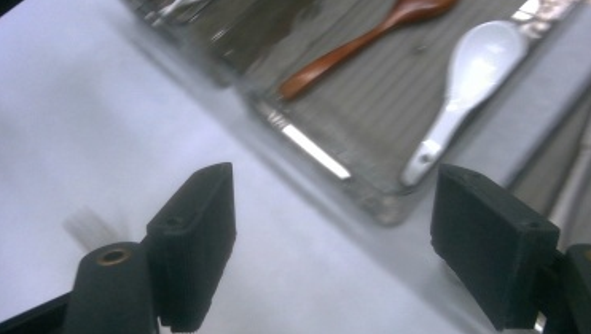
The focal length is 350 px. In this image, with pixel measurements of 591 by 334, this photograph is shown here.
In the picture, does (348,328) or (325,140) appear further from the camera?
(325,140)

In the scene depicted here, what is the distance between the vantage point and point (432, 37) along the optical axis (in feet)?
0.904

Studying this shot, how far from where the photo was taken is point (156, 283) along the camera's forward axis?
6.9 centimetres

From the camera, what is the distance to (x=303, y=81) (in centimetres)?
27.3

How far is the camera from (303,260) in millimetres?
232

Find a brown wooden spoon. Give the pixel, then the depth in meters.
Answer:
[379,26], 0.281 meters

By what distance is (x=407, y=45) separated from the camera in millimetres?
277

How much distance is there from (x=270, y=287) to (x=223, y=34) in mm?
167

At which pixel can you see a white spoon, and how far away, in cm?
(467, 73), 24.3 cm

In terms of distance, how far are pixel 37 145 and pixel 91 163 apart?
6.4cm

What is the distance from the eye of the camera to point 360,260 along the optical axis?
0.737 ft

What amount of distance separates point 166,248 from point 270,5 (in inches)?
8.23

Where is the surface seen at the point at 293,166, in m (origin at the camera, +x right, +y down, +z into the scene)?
(-0.001, -0.001, 0.258)

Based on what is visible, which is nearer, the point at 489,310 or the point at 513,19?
the point at 489,310

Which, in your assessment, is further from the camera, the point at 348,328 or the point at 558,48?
the point at 558,48

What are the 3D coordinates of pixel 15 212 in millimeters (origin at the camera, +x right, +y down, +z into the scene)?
(-232, 38, 290)

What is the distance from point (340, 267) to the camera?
0.739ft

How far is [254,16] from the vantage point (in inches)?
8.97

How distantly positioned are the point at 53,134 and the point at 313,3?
0.855 feet
